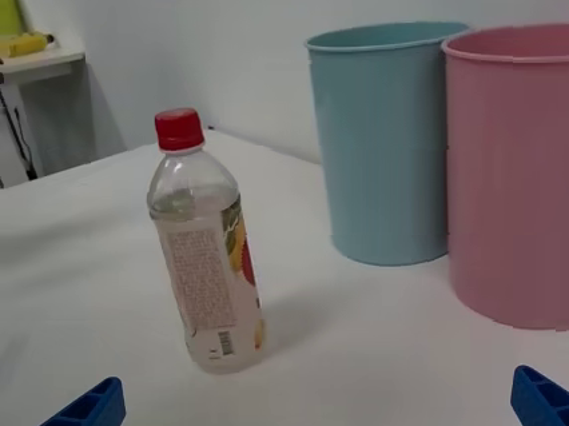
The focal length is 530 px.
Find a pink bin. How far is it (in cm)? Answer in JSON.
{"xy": [548, 171], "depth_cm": 37.2}
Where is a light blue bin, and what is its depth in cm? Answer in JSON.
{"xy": [382, 143], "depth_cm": 48.3}
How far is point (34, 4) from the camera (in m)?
1.81
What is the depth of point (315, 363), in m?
0.43
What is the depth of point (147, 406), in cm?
40.6
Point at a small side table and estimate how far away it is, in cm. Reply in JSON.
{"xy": [32, 63], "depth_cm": 152.1}
